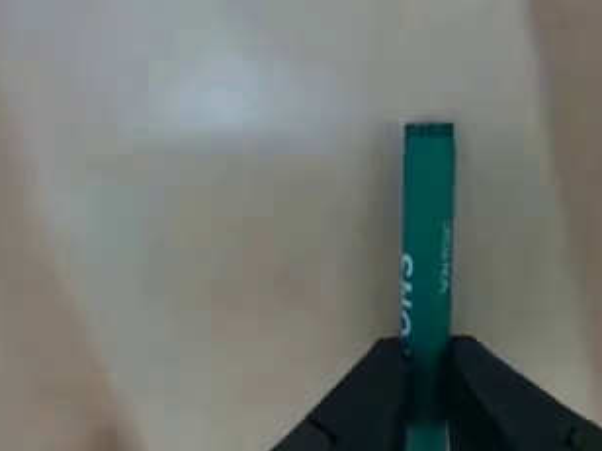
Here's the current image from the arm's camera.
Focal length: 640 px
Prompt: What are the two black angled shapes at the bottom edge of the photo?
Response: Gripper fingers

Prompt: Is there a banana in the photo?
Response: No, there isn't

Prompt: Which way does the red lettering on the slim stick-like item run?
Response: The lettering is white, not red, and it runs lengthwise along the item.

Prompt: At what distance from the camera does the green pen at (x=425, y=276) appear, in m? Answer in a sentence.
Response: Measured from the camera, the green pen at (x=425, y=276) is 0.099 m away.

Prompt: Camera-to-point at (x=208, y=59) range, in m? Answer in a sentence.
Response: From the lens, the point at (x=208, y=59) is about 0.103 m away.

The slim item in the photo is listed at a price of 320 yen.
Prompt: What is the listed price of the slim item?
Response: 320 yen

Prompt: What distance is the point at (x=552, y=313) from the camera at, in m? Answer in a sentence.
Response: The range from the camera to the point at (x=552, y=313) is 0.103 m.

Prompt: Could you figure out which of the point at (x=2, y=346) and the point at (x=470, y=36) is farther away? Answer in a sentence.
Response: From the camera's viewpoint, the farther of the point at (x=2, y=346) and the point at (x=470, y=36) is the point at (x=2, y=346).

